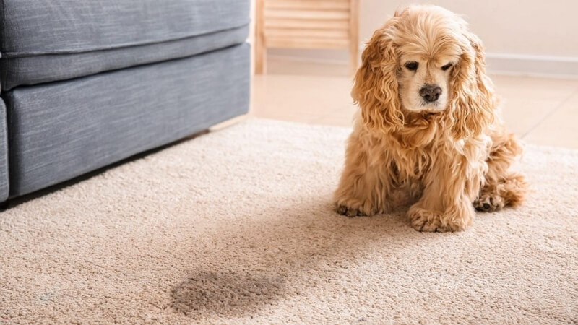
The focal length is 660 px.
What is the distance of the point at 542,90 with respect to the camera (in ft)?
12.7

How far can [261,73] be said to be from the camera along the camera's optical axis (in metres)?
4.50

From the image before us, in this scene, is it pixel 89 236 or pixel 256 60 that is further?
pixel 256 60

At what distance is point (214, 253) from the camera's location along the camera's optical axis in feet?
5.31

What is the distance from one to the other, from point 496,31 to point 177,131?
2.77m

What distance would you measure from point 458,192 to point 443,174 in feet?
0.21

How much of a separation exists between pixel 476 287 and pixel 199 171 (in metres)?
1.11

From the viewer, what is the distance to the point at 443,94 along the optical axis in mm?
1675

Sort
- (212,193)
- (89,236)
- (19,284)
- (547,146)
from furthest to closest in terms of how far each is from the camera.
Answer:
(547,146)
(212,193)
(89,236)
(19,284)

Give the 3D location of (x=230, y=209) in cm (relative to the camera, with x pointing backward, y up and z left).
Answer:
(-193, -14, 17)

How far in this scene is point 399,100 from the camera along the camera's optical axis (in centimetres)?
172

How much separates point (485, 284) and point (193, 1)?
1488 mm

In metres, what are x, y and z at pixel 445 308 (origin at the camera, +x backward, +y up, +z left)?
(-1.36, -0.30, -0.32)

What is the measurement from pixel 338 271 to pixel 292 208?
449 millimetres

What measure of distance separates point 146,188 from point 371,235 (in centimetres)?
76

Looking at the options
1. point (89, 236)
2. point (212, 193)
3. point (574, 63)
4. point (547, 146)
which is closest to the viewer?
point (89, 236)

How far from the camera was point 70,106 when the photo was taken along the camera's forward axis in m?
1.98

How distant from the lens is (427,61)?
1.66m

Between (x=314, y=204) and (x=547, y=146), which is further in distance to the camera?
(x=547, y=146)

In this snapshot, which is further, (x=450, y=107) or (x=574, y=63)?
(x=574, y=63)

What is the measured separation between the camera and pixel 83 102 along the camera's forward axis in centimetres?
203

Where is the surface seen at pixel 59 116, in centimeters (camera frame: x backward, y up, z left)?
(-195, 14, 68)

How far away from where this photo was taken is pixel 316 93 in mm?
3836
